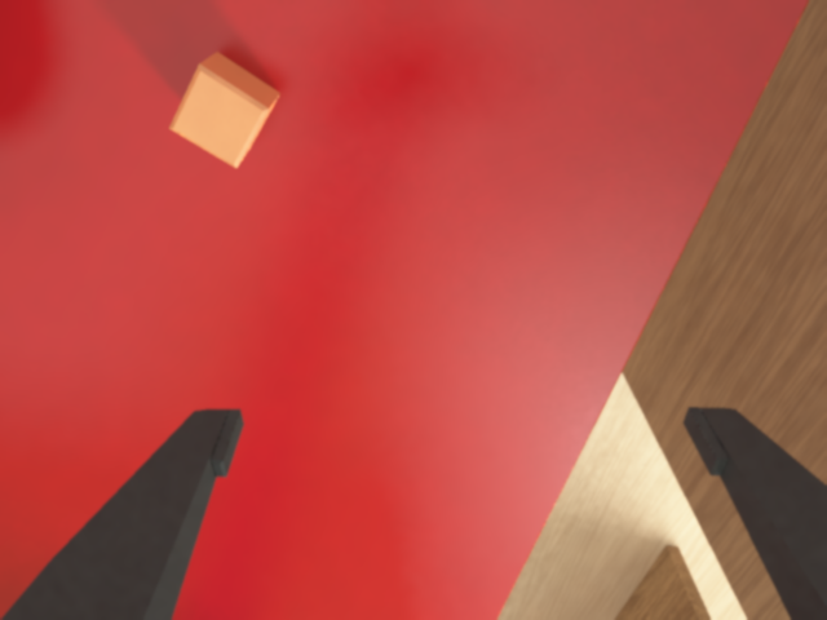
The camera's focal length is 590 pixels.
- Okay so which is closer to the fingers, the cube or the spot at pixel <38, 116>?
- The nearer one: the cube.
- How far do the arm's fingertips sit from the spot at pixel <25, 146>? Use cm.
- About 20.5 centimetres from the spot at pixel <25, 146>.
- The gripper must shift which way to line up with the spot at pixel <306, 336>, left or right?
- Going by the photo, left.
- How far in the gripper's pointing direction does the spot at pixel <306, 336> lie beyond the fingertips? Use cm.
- That'd be 13.1 centimetres.
